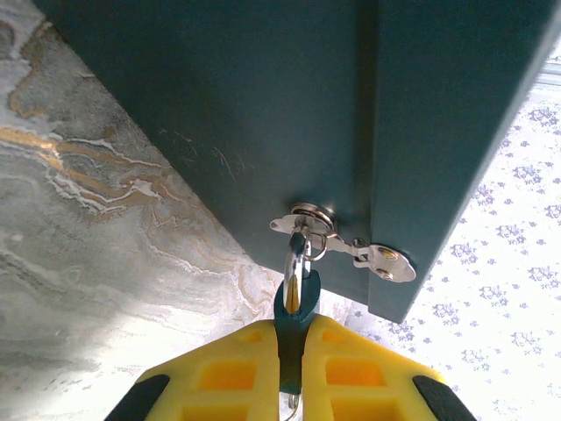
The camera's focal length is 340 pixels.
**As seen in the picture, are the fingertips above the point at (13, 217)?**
No.

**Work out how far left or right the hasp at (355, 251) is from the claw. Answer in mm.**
Best guess: 20 millimetres to the right.

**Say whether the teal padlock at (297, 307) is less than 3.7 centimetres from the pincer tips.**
yes

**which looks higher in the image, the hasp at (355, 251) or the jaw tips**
The hasp at (355, 251) is higher in the image.

